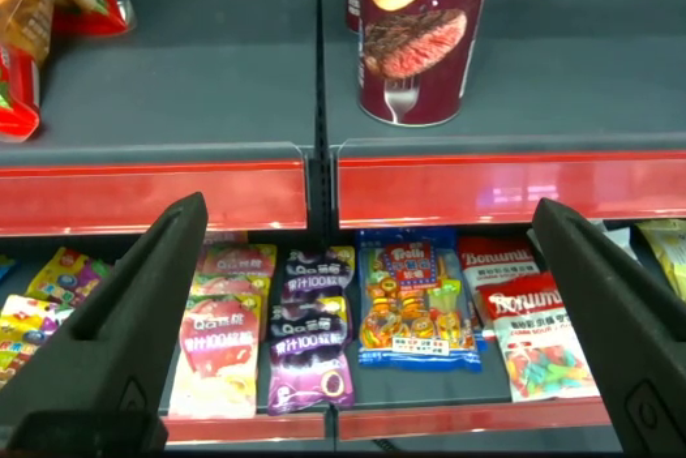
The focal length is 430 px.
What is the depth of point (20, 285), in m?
0.646
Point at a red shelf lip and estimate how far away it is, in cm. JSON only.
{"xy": [566, 412], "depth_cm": 54.5}
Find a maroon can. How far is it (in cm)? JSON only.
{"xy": [417, 20], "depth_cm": 20.4}
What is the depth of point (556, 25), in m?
0.353
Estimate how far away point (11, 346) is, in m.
0.572
